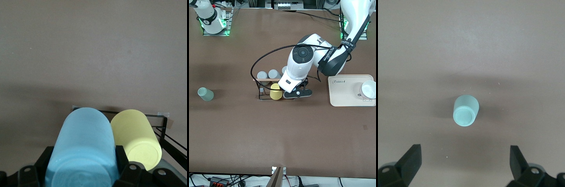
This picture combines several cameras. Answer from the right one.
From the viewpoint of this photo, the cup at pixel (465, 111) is 38.0 cm away.
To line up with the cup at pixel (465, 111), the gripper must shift left.
